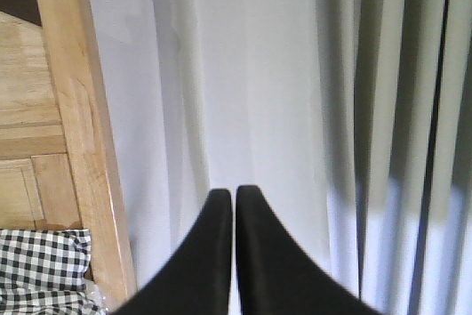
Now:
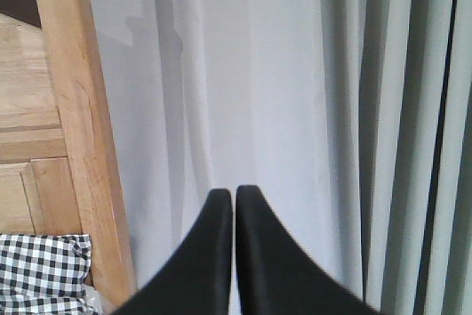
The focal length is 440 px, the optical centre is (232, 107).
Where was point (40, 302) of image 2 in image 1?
[41, 296]
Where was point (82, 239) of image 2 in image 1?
[82, 234]
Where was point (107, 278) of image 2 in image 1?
[106, 273]
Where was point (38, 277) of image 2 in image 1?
[39, 271]
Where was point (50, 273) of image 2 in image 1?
[50, 267]
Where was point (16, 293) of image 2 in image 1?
[17, 286]
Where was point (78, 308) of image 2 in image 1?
[78, 301]
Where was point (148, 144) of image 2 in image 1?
[146, 141]
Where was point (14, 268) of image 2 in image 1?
[15, 262]
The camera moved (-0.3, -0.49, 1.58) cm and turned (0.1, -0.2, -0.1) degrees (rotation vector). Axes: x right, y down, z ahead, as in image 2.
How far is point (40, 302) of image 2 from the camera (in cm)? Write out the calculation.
Same point in image 1: (41, 296)
Lens distortion: small
With the camera's turn undone = (41, 296) rotated by (-0.1, 0.2, 0.1) degrees = (42, 296)
Shift in y = 296 − 302 = -6 px, too small to triangulate
Depth ≈ 71.0 cm
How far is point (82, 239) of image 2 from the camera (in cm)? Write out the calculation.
Same point in image 1: (82, 234)
Lens distortion: small
With the camera's turn undone = (82, 234) rotated by (-0.1, 0.2, 0.1) degrees = (83, 234)
Shift in y = 234 − 239 = -5 px, too small to triangulate
Depth ≈ 77.0 cm
